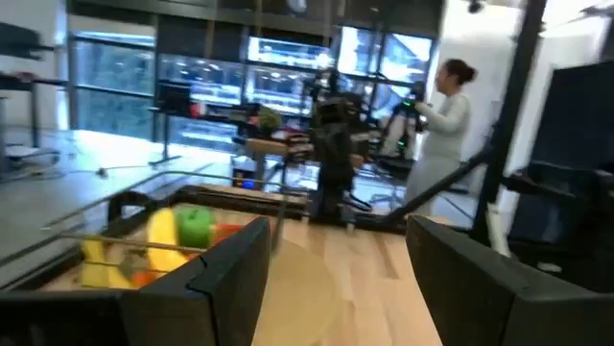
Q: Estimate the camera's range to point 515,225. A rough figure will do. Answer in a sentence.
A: I'd estimate 3.0 metres.
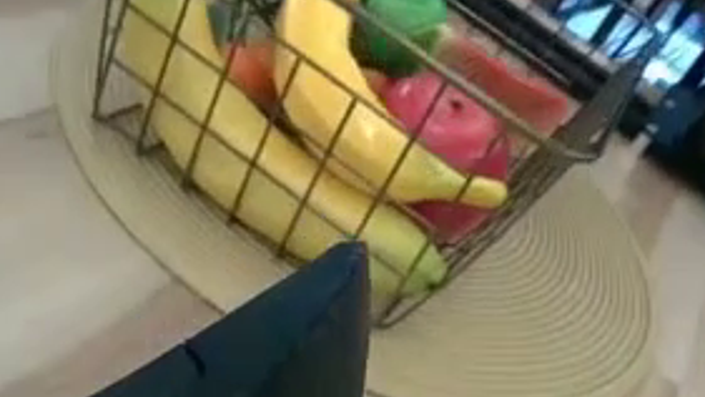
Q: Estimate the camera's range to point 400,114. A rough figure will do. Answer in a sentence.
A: I'd estimate 0.4 metres.
